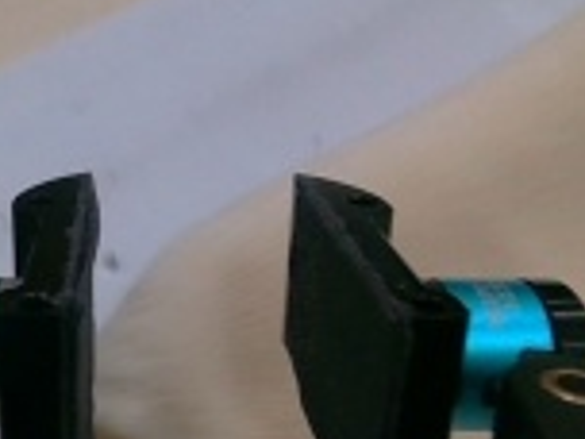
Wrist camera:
please estimate depth for point (567, 379)
A. 320 millimetres B. 158 millimetres C. 38 millimetres D. 78 millimetres
D.
Which is at a greater distance from the camera, point (309, 125) or point (1, 263)?
A. point (1, 263) B. point (309, 125)
B.
how far between point (1, 263) and point (309, 125)
A. 25 millimetres B. 115 millimetres C. 11 millimetres D. 53 millimetres
B.
Give me the depth of point (98, 175).
A. 271 millimetres B. 146 millimetres
A.
From the camera, how far is point (336, 148)?
A. 290 millimetres B. 148 millimetres C. 75 millimetres
A.
Where along the depth axis is point (132, 132), counting from the camera?
A. 283 millimetres B. 441 millimetres C. 181 millimetres D. 689 millimetres
A.
